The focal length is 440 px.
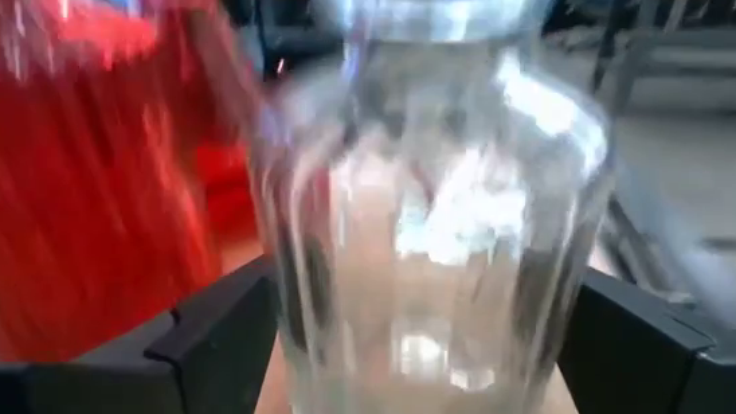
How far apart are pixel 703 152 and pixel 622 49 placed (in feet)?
3.880

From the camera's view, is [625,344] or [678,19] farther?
[678,19]

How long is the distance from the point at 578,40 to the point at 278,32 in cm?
310.3

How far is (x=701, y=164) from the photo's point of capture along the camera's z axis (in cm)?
228.8

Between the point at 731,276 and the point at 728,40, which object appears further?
the point at 728,40

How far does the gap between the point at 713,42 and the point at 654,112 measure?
1.671 feet

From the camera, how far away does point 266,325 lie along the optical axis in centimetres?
9.2

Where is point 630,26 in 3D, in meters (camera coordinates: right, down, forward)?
(1.843, -1.268, 2.996)

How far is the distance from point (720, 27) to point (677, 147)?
0.916m

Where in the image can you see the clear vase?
(433, 223)

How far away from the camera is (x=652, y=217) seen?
1892 mm

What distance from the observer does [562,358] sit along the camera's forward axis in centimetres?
9.0

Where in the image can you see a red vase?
(65,182)

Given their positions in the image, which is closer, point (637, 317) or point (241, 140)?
point (637, 317)

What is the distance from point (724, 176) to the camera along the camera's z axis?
2.174 meters

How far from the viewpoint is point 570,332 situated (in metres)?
0.087

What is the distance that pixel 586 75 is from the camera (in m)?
3.519

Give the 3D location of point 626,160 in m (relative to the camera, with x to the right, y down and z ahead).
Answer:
(1.409, -0.253, 2.354)

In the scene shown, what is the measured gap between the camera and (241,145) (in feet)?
0.481
